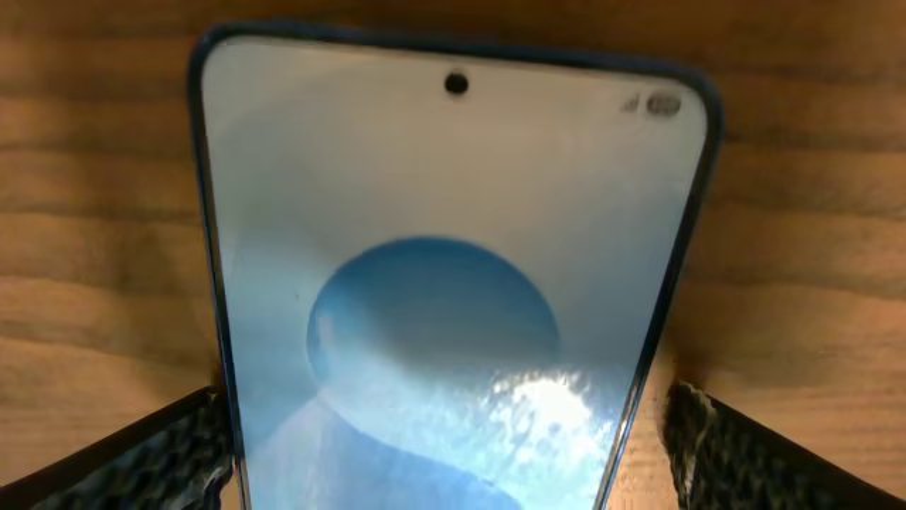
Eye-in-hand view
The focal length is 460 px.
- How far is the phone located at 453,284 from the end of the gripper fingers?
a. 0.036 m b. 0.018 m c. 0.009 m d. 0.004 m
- a. 0.036 m
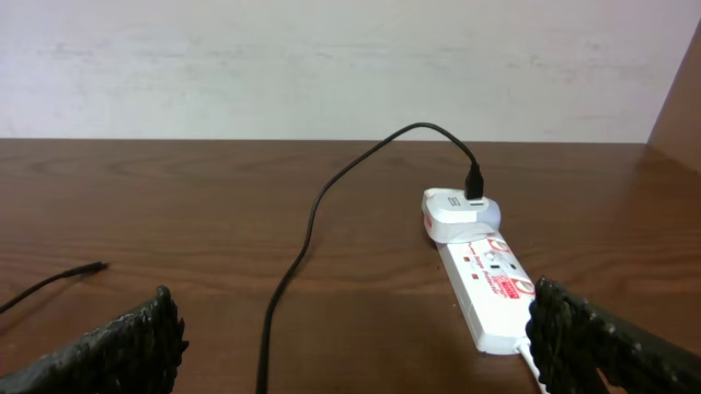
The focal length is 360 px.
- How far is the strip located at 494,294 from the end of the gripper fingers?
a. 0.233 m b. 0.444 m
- a. 0.233 m
